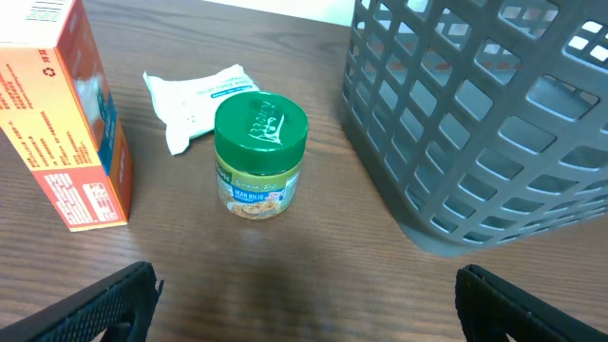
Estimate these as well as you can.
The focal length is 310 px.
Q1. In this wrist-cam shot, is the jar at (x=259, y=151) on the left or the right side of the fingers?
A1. left

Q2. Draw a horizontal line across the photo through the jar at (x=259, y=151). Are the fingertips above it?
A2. no

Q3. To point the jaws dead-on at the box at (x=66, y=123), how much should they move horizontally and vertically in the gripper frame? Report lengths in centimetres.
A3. 12.6 cm left and 2.4 cm up

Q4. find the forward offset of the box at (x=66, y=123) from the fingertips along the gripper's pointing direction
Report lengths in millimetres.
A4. 85 mm

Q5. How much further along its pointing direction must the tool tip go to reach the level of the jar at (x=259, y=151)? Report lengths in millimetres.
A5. 111 mm

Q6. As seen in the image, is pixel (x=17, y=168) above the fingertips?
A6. yes

